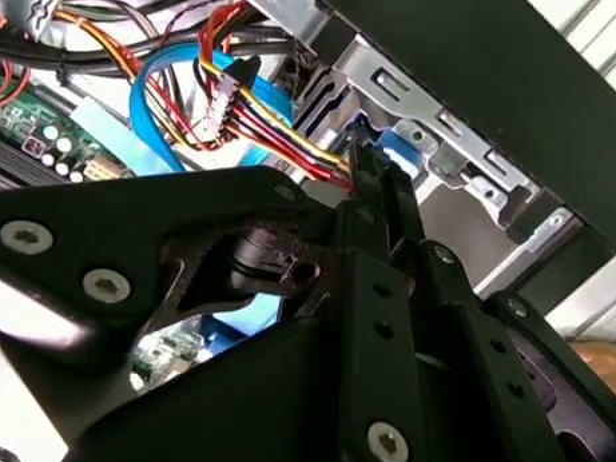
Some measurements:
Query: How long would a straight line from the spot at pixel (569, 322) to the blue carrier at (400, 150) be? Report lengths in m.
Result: 0.329m
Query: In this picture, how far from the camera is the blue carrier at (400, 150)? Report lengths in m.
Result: 0.176m
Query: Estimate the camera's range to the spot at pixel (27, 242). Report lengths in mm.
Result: 73mm
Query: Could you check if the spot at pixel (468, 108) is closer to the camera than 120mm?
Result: No
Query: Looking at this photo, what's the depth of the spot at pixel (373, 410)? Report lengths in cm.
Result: 7.0cm
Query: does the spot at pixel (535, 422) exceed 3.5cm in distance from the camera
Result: Yes
